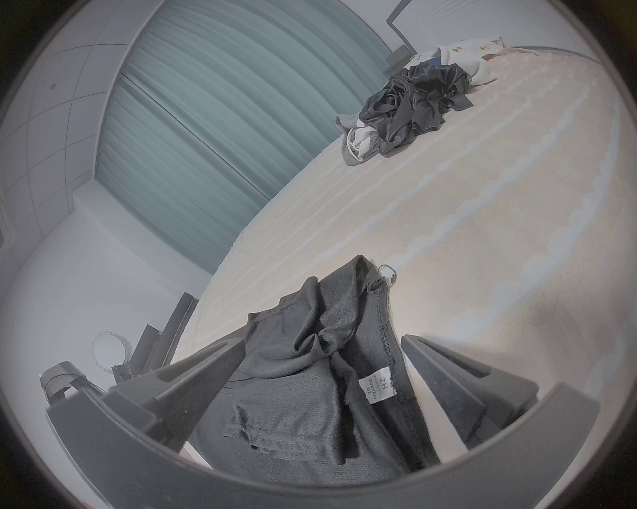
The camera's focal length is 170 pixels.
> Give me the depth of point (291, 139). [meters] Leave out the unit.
1.30
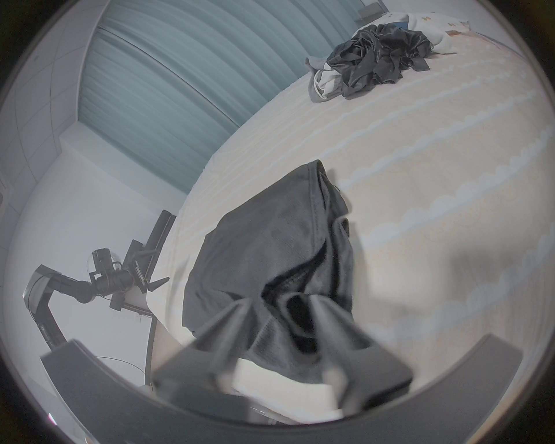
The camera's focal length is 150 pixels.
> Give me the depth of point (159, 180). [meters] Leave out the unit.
2.06
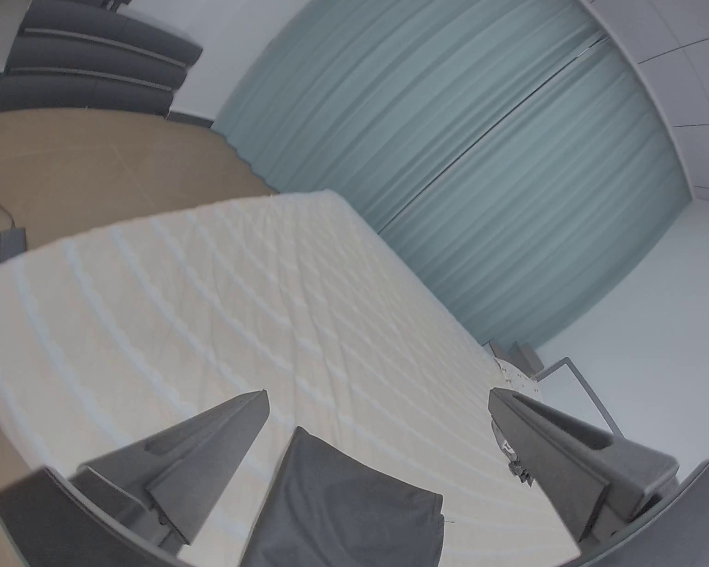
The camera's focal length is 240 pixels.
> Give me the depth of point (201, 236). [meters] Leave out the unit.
0.40
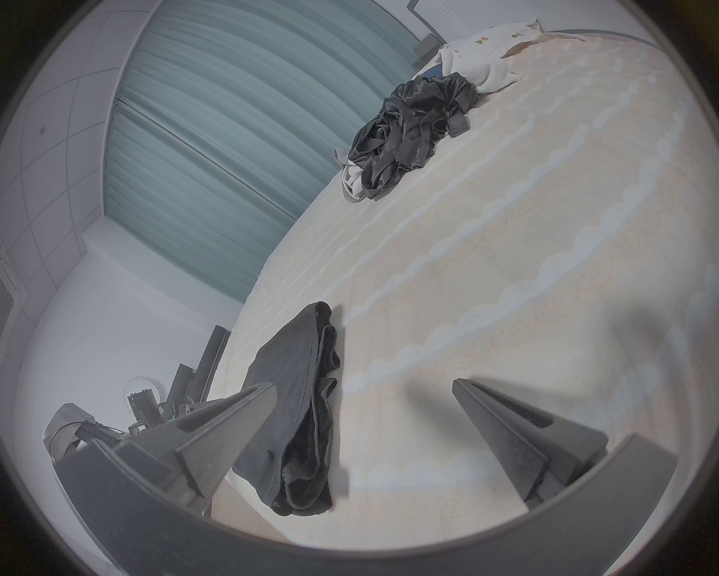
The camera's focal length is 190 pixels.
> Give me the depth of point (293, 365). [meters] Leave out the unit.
0.21
